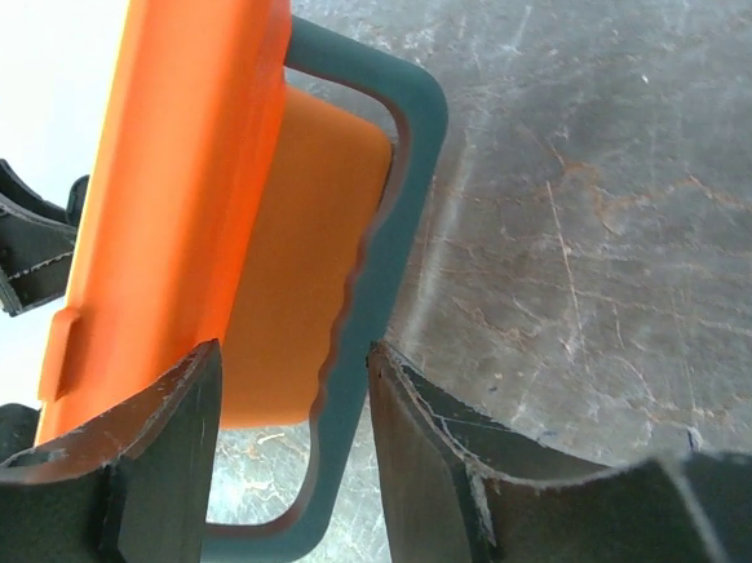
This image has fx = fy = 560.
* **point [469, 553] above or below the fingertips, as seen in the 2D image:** below
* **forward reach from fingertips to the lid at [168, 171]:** 4.2 cm
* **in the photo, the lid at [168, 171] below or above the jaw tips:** above
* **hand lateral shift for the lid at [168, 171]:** 3.5 cm left
